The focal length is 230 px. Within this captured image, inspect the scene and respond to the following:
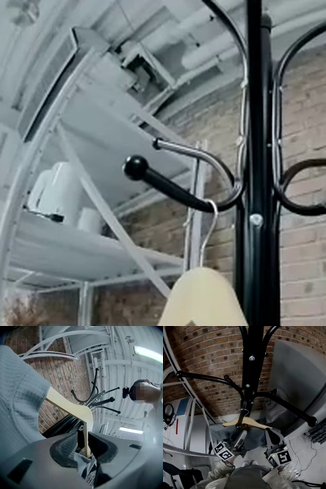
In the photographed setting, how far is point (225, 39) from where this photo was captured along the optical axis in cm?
121.7

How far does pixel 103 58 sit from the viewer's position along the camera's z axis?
5.246ft

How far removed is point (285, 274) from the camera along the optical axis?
606mm

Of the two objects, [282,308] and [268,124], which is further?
[282,308]

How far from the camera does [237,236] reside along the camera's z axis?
0.239 metres

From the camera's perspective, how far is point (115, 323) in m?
1.261

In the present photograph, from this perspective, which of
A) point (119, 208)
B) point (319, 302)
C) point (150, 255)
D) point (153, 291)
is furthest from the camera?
point (119, 208)

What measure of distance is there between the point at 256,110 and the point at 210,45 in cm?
116.3

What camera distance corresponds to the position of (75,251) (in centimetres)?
85.0

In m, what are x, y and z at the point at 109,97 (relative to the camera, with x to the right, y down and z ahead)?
(-0.369, -0.440, 1.764)

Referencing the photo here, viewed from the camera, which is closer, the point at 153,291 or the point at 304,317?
the point at 304,317

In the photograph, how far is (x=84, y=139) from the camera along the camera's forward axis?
109.2cm

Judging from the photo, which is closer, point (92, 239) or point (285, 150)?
point (92, 239)

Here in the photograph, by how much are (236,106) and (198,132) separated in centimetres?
27.1

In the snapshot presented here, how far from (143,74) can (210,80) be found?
464 millimetres

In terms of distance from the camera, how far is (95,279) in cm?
146.6

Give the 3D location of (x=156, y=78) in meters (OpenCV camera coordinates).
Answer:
(-0.068, -0.605, 1.856)

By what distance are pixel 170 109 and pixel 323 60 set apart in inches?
43.65

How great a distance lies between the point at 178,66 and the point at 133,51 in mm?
312

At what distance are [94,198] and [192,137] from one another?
0.852 metres

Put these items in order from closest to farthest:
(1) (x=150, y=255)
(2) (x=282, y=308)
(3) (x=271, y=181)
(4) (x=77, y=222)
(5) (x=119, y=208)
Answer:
1. (3) (x=271, y=181)
2. (2) (x=282, y=308)
3. (1) (x=150, y=255)
4. (4) (x=77, y=222)
5. (5) (x=119, y=208)

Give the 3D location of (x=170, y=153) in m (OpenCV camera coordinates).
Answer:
(0.032, -0.039, 1.063)

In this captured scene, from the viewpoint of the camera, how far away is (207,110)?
1.491m
